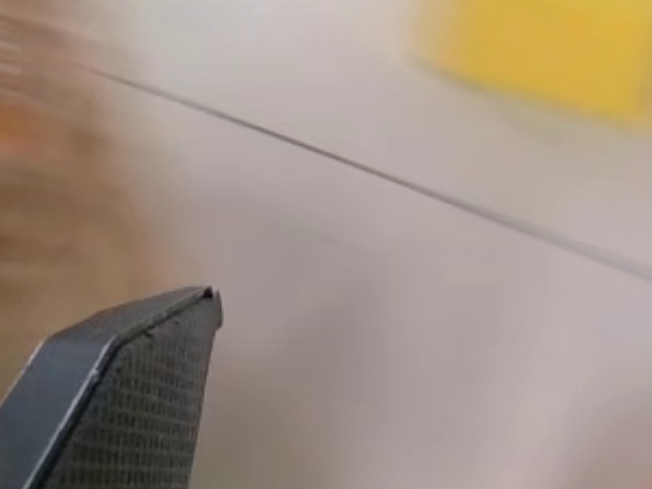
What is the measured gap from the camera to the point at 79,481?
6.7cm

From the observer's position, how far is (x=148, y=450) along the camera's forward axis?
0.080m

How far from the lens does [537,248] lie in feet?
0.910

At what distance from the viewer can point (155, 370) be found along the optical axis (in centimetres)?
8.3

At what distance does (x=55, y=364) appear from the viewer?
0.245 feet
